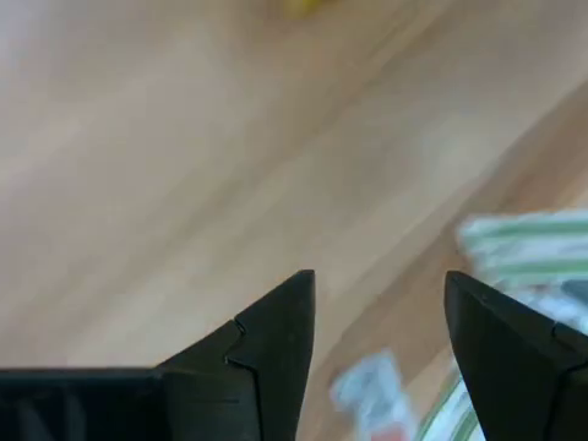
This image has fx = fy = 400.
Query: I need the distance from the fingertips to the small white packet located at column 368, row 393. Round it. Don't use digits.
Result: Ten centimetres
